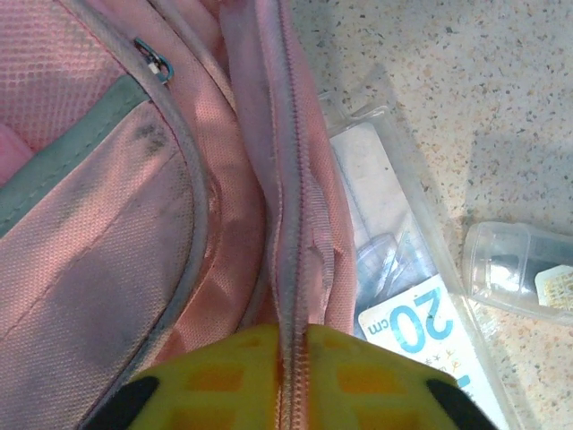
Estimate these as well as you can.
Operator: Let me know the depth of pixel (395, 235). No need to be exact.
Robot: Its depth is about 18 cm.
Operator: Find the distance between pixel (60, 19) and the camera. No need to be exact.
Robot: It's 12 cm away.
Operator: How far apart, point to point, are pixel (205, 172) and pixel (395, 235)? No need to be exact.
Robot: Close to 10 cm.
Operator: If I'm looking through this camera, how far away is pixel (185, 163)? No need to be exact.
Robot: About 13 cm from the camera.
